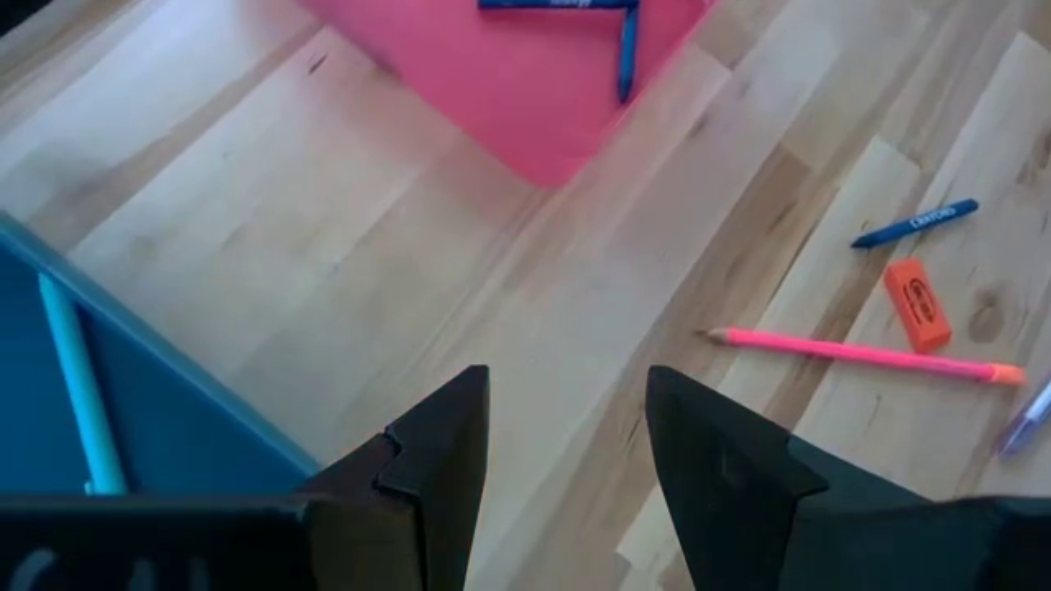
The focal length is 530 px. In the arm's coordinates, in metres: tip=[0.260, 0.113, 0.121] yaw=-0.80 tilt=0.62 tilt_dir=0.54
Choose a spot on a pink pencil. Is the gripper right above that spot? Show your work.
Pink pencil: at (859, 352)
Spot straight below the gripper: (504, 418)
Offset right in the image: about 0.185 m
Offset up in the image: about 0.034 m
Image right, in the arm's axes = (cos(yaw), sin(yaw)) = (cos(-0.80), sin(-0.80)) = (0.697, -0.717)
Image up, in the arm's axes = (-sin(yaw), cos(yaw)) = (0.717, 0.697)
Move = offset right * image right + offset up * image up = 0.185 * (0.697, -0.717) + 0.034 * (0.717, 0.697) = (0.153, -0.109) m
Goal = tip + move = (0.260, 0.113) + (0.153, -0.109) = (0.413, 0.004) m
Length of the move = sqrt(0.153^2 + (-0.109)^2) = 0.188 m
Lined up (within 0.02 m)? 0.188 >= 0.02, so no
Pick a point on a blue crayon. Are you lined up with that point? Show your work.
Blue crayon: at (915, 222)
Spot straight below the gripper: (504, 418)
Offset right in the image: about 0.232 m
Offset up in the image: about 0.109 m
Image right, in the arm's axes = (cos(yaw), sin(yaw)) = (cos(-0.80), sin(-0.80)) = (0.697, -0.717)
Image up, in the arm's axes = (-sin(yaw), cos(yaw)) = (0.717, 0.697)
Move = offset right * image right + offset up * image up = 0.232 * (0.697, -0.717) + 0.109 * (0.717, 0.697) = (0.240, -0.090) m
Goal = tip + move = (0.260, 0.113) + (0.240, -0.090) = (0.500, 0.023) m
Length of the move = sqrt(0.240^2 + (-0.090)^2) = 0.256 m
Lined up (within 0.02 m)? 0.256 >= 0.02, so no
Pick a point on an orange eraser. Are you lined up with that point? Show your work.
Orange eraser: at (917, 304)
Spot straight below the gripper: (504, 418)
Offset right in the image: about 0.225 m
Offset up in the image: about 0.061 m
Image right, in the arm's axes = (cos(yaw), sin(yaw)) = (cos(-0.80), sin(-0.80)) = (0.697, -0.717)
Image up, in the arm's axes = (-sin(yaw), cos(yaw)) = (0.717, 0.697)
Move = offset right * image right + offset up * image up = 0.225 * (0.697, -0.717) + 0.061 * (0.717, 0.697) = (0.201, -0.119) m
Goal = tip + move = (0.260, 0.113) + (0.201, -0.119) = (0.461, -0.006) m
Length of the move = sqrt(0.201^2 + (-0.119)^2) = 0.234 m
Lined up (within 0.02 m)? 0.234 >= 0.02, so no
